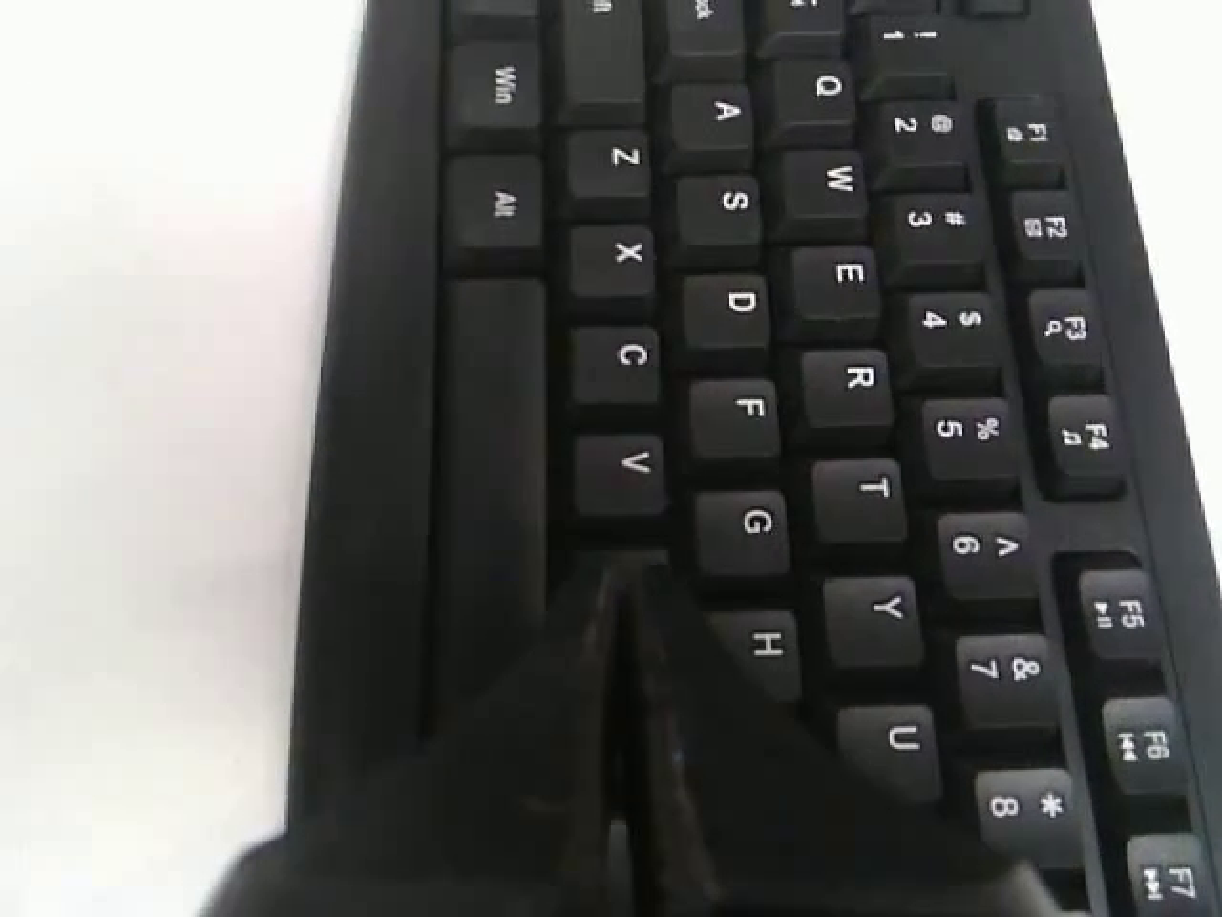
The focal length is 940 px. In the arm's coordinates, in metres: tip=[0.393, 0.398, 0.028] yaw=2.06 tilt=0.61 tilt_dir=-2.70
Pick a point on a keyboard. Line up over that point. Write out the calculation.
Keyboard: pixel (757, 297)
Spot straight below the gripper: (611, 682)
Offset right in the picture: about 0.024 m
Offset up in the picture: about 0.063 m
Picture right, in the arm's axes = (cos(yaw), sin(yaw)) = (cos(2.06), sin(2.06)) = (-0.470, 0.883)
Picture up, in the arm's axes = (-sin(yaw), cos(yaw)) = (-0.883, -0.470)
Move = offset right * picture right + offset up * picture up = 0.024 * (-0.470, 0.883) + 0.063 * (-0.883, -0.470) = (-0.067, -0.008) m
New position = tip + move = (0.393, 0.398) + (-0.067, -0.008) = (0.326, 0.390) m
Length of the move = sqrt((-0.067)^2 + (-0.008)^2) = 0.067 m
Lined up to begin with (within 0.02 m)? 0.067 >= 0.02, so no
